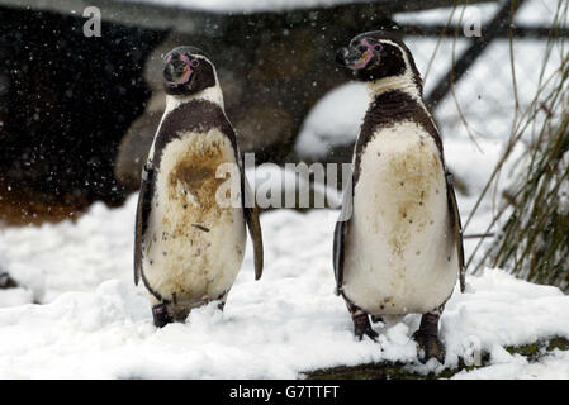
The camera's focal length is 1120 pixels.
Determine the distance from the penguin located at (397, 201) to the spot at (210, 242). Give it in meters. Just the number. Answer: 0.37
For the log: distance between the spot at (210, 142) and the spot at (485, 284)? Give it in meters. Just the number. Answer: 0.75
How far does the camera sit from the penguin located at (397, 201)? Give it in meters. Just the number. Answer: 2.00
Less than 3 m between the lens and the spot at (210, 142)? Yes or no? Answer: Yes.
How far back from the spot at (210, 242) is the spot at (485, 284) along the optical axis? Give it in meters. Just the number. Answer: 0.35
